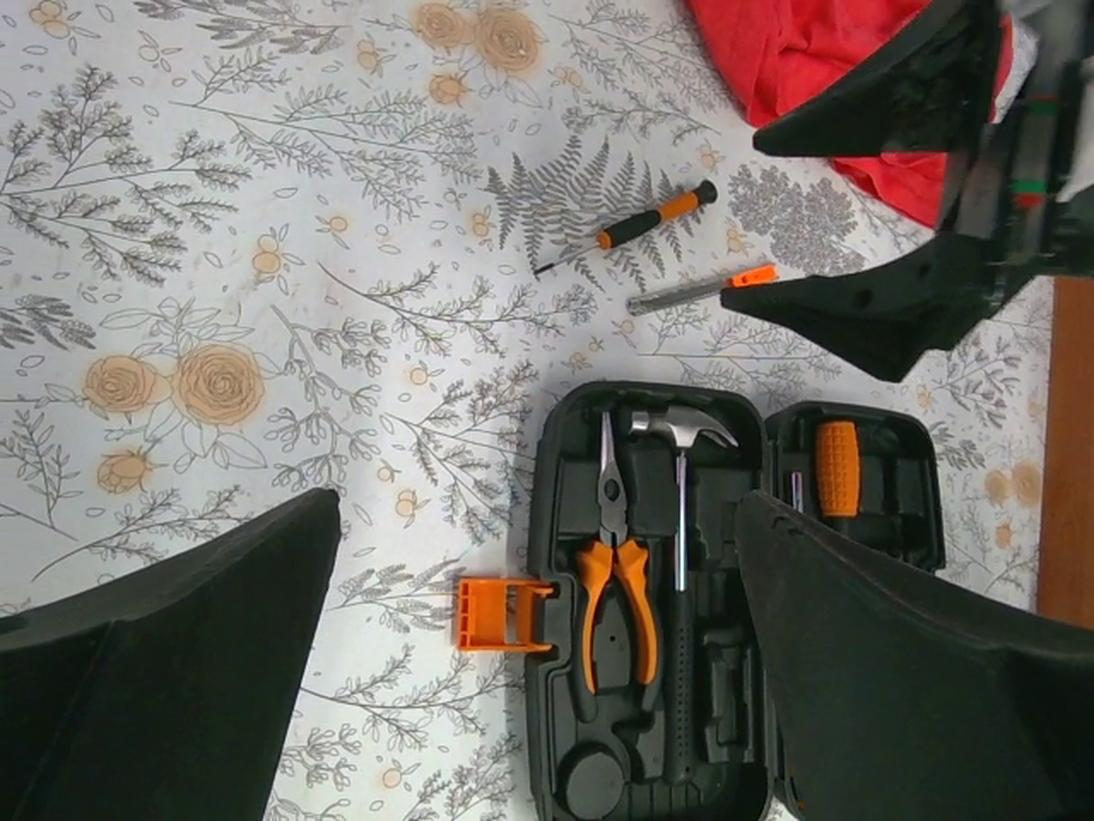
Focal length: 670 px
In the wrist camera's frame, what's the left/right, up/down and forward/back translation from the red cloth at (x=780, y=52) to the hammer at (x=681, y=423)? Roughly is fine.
left 85 millimetres, then down 260 millimetres, then back 73 millimetres
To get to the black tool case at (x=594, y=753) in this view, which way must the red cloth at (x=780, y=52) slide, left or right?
left
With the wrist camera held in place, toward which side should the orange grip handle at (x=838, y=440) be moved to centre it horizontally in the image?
left
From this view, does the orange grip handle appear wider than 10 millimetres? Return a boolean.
true
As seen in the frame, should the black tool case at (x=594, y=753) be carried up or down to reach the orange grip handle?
up
